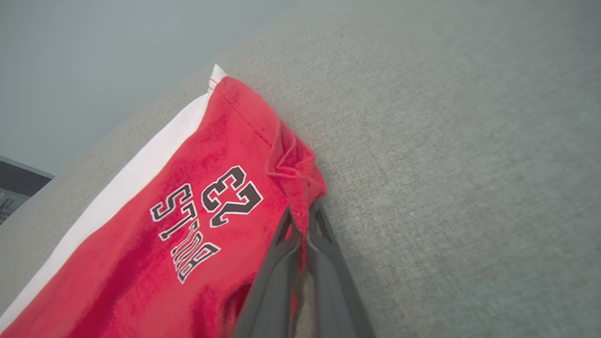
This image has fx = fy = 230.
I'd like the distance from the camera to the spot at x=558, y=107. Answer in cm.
About 9.0 cm.
